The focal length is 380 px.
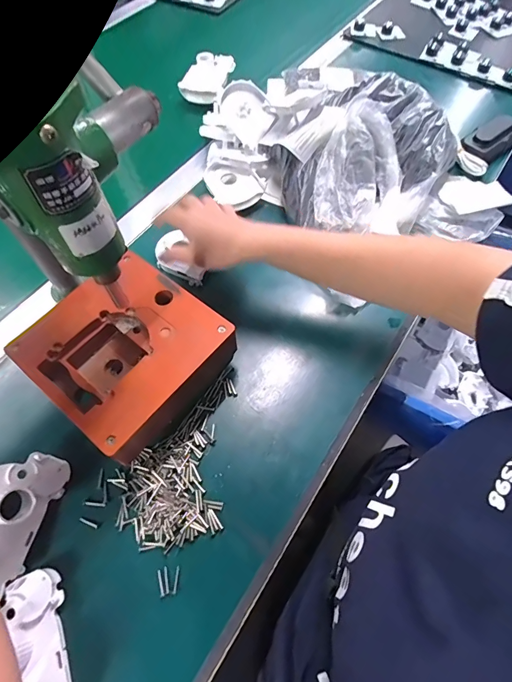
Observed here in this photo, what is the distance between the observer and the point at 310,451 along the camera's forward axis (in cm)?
36.0

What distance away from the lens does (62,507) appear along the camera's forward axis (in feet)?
1.104

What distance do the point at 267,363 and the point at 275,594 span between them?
0.263m

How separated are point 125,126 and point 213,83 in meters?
0.450

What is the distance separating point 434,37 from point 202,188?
20.22 inches

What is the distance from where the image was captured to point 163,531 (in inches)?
12.78

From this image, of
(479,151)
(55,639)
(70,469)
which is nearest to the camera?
(55,639)

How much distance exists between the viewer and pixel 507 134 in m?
0.538

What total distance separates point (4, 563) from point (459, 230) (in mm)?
580

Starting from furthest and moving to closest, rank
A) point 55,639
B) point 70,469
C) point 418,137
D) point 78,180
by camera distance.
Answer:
point 418,137, point 70,469, point 55,639, point 78,180

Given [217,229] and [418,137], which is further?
[418,137]

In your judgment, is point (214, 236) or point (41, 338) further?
point (214, 236)

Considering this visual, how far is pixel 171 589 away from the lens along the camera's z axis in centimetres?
30.8

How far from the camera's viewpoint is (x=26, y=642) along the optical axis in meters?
0.280

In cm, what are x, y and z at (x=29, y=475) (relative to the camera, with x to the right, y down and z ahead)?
(-19.6, 11.7, 32.5)

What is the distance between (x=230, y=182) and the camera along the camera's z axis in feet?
1.682

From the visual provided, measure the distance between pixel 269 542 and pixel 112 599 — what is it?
13.6 cm

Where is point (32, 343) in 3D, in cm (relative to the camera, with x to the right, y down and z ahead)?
(-19.7, 0.2, 33.1)

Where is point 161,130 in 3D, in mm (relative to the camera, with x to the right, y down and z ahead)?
(-246, -549, 979)

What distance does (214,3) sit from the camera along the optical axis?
29.77 inches

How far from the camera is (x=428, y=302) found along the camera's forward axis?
1.129ft

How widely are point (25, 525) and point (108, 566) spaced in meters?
0.077

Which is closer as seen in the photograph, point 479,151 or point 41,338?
point 41,338
